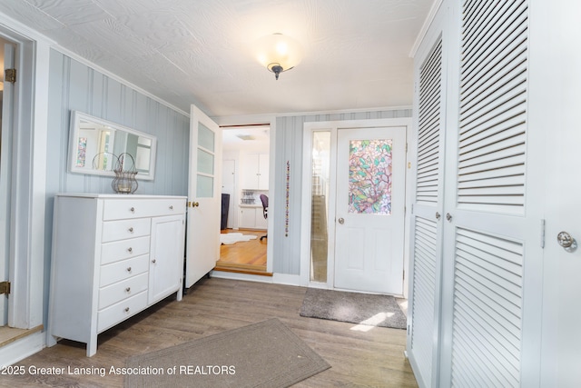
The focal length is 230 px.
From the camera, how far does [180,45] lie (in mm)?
1712

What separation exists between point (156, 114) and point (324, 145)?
6.74ft

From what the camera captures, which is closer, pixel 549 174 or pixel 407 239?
pixel 549 174

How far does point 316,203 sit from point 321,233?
397 millimetres

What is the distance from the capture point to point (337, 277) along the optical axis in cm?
292

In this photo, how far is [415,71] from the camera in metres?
1.66

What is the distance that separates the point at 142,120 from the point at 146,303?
1.85 metres

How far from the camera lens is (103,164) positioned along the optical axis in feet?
6.84

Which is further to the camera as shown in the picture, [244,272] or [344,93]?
[244,272]

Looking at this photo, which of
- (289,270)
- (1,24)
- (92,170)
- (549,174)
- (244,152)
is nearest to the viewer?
(549,174)

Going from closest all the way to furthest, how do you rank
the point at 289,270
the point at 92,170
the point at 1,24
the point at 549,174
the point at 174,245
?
the point at 549,174 → the point at 1,24 → the point at 92,170 → the point at 174,245 → the point at 289,270

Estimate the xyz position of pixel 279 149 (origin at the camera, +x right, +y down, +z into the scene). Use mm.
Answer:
(-152, -596, 3105)

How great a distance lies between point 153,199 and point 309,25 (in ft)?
6.05

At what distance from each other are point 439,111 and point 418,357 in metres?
1.44

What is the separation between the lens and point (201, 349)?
5.62ft

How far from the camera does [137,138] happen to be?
2.42 m

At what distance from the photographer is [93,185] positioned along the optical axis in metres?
2.04

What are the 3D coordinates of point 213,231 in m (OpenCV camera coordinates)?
(-1.02, 0.50, 3.09)

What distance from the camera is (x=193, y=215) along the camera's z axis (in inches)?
103

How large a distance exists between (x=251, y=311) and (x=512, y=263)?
7.09 ft

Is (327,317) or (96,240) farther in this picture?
(327,317)

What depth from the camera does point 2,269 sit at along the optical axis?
1.65m

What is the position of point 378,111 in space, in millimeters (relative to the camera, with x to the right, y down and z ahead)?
(1071, -1010, 2834)
